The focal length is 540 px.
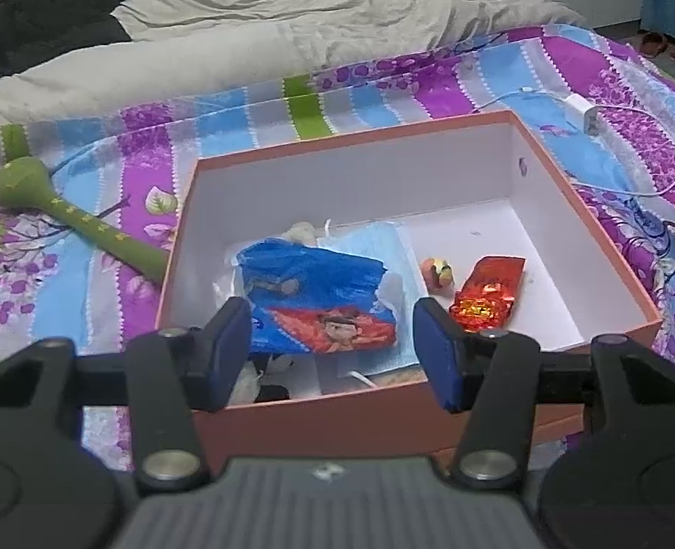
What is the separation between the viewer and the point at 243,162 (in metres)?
0.543

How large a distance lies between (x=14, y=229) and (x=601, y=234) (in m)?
0.720

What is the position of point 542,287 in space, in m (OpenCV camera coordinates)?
(0.199, 0.017, 0.502)

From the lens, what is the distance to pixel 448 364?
9.9cm

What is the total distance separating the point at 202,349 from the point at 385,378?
1.167ft

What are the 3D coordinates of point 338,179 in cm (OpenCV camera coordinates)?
(0.2, -10.1, 56.8)

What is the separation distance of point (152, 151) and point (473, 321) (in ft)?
1.776

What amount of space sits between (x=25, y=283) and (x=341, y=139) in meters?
0.431

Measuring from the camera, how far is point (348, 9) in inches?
36.42

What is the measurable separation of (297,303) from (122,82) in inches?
22.32

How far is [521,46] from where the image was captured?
78.3cm

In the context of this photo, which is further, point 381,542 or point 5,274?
point 5,274

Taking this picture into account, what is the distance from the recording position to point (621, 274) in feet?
1.166

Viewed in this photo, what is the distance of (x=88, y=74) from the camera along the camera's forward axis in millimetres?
816

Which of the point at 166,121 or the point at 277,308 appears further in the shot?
the point at 166,121

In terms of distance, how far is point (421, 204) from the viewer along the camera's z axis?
59.9cm

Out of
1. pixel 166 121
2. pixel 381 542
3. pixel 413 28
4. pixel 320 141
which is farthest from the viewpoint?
pixel 413 28

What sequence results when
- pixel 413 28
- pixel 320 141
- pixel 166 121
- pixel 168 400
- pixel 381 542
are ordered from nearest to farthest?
pixel 381 542
pixel 168 400
pixel 320 141
pixel 166 121
pixel 413 28

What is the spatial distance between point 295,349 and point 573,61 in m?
0.649

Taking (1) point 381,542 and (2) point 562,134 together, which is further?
(2) point 562,134

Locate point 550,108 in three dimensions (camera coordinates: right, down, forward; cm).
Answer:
(31.4, -23.3, 72.1)

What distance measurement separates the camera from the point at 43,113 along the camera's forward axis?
0.765m

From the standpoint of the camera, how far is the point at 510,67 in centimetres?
78.2
